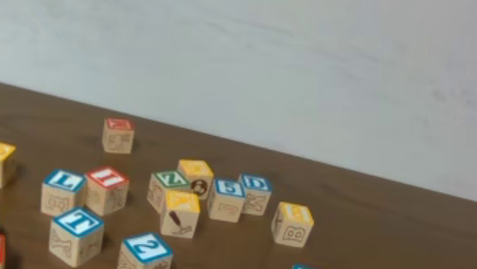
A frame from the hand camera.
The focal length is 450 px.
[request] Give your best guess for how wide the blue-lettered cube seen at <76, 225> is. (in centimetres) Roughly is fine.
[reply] 4 centimeters
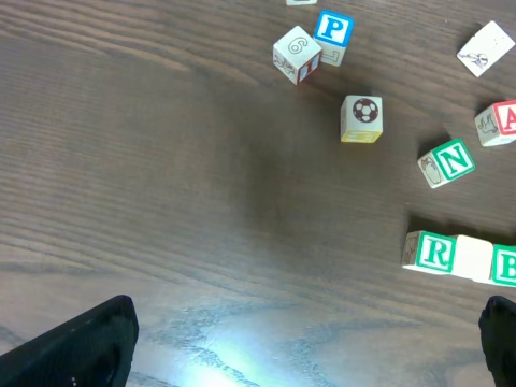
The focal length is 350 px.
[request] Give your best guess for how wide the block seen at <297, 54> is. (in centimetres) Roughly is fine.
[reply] 4 centimeters
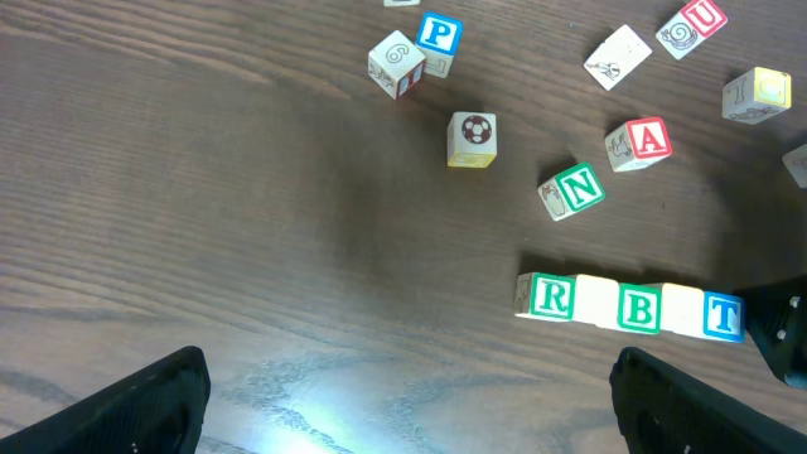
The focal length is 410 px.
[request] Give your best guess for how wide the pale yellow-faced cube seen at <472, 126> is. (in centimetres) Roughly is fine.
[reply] 3 centimeters
